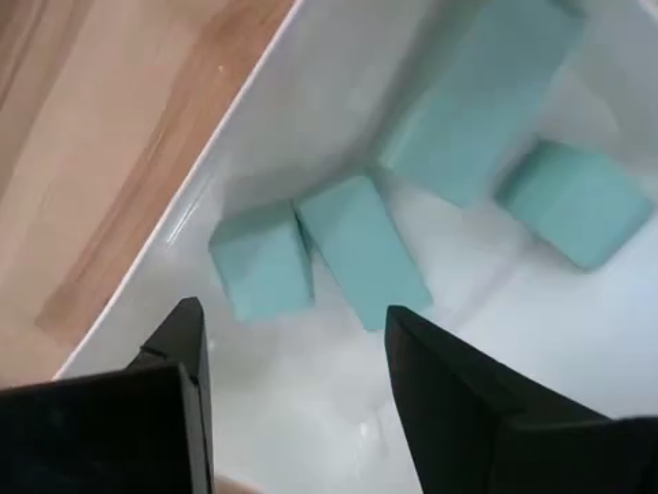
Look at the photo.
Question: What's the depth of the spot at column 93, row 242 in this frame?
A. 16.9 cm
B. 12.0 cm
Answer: A. 16.9 cm

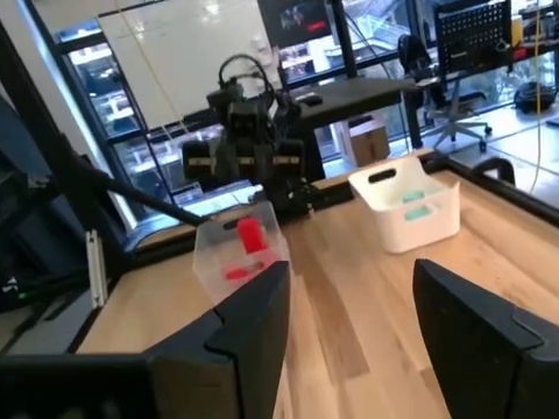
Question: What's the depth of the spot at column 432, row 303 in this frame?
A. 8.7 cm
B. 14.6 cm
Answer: A. 8.7 cm

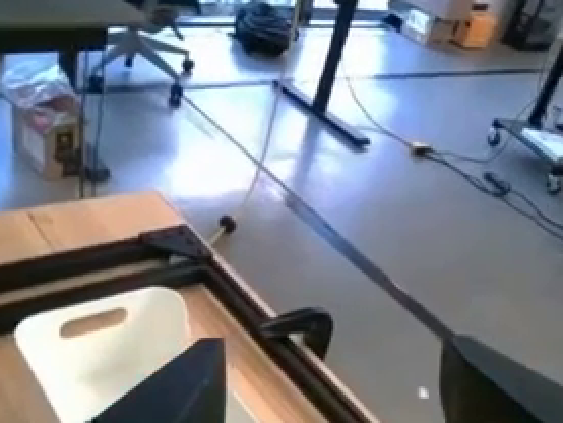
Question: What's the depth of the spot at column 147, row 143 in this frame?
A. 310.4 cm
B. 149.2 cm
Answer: A. 310.4 cm

